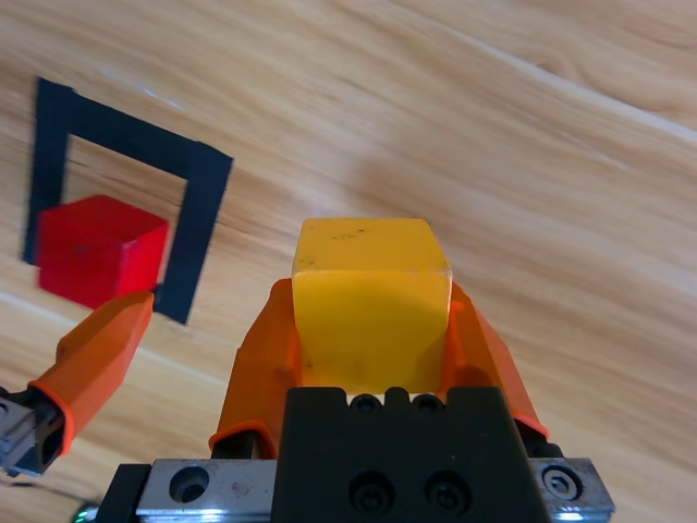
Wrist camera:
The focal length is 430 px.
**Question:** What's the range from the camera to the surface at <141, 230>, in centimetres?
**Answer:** About 20.4 centimetres.

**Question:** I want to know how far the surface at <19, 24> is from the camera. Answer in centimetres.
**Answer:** About 19.7 centimetres.

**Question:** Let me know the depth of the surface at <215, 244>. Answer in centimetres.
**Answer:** About 22.6 centimetres.

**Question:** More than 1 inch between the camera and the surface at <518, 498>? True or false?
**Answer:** True.

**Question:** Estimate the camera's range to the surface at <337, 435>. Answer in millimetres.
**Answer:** About 73 millimetres.

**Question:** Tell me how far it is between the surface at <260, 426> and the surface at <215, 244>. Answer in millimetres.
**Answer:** About 154 millimetres.

